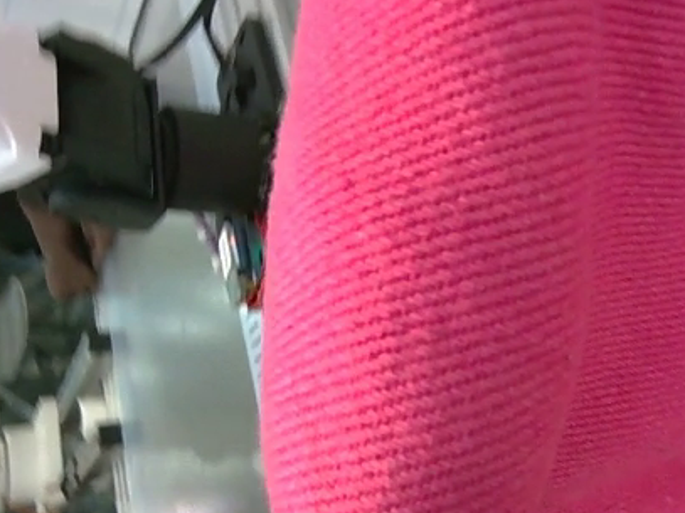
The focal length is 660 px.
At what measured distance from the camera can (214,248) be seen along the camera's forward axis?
0.471 metres

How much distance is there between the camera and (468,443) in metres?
0.068

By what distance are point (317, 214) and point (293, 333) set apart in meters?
0.013

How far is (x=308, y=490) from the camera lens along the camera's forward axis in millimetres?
69

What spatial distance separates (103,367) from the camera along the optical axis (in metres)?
0.815

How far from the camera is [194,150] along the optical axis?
1.222 feet

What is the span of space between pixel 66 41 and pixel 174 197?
0.308 ft

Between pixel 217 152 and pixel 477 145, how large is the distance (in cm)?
32.4

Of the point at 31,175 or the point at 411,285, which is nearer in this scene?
the point at 411,285

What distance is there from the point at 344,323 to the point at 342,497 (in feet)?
0.059

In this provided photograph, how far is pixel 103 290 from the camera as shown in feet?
2.727

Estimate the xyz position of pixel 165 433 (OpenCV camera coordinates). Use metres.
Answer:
(-0.160, 0.161, 0.602)

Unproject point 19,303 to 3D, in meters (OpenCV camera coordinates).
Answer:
(-1.308, 0.195, 2.765)

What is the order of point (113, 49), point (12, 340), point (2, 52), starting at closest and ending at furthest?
1. point (2, 52)
2. point (113, 49)
3. point (12, 340)

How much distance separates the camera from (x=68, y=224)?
2.773 feet

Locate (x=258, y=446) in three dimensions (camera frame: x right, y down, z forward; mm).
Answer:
(-55, 125, 431)

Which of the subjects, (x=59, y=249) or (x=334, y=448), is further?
(x=59, y=249)

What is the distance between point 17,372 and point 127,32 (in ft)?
7.987

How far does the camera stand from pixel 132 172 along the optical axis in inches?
13.20

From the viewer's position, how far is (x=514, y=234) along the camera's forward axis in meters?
0.071

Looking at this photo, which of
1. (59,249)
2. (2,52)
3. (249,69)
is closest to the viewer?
(2,52)

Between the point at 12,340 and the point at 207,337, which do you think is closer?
the point at 207,337

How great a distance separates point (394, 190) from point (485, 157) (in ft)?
0.033
